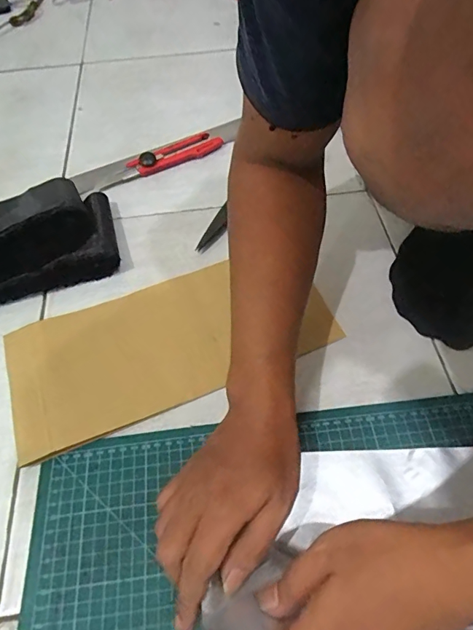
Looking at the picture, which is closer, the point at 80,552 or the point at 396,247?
the point at 80,552

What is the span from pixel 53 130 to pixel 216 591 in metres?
0.628

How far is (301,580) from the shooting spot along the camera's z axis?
267mm

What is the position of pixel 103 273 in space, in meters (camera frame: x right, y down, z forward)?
(-0.147, -0.046, 0.480)

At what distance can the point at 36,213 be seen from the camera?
1.489 feet

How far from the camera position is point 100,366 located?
1.352 ft

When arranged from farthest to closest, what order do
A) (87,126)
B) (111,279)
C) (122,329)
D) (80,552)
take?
(87,126) → (111,279) → (122,329) → (80,552)

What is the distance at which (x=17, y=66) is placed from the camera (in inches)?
29.27

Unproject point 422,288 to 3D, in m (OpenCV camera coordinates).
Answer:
(0.199, -0.028, 0.457)

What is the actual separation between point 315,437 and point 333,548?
0.126m

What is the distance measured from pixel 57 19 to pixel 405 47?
94.1 centimetres

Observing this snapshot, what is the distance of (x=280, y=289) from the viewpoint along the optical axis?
1.142 feet

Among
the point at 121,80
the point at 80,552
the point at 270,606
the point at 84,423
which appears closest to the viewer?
the point at 270,606

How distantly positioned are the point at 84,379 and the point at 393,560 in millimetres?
288

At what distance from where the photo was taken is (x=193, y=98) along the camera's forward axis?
67.3 cm

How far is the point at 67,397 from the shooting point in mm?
394

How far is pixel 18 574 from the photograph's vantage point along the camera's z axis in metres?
0.342

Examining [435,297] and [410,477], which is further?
[435,297]

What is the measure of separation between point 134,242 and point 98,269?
0.065m

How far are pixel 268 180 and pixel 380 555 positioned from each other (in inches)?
10.31

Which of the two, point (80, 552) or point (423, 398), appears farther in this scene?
point (423, 398)

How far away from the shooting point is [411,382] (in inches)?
16.15

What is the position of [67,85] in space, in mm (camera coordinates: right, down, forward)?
(-278, -379, 702)
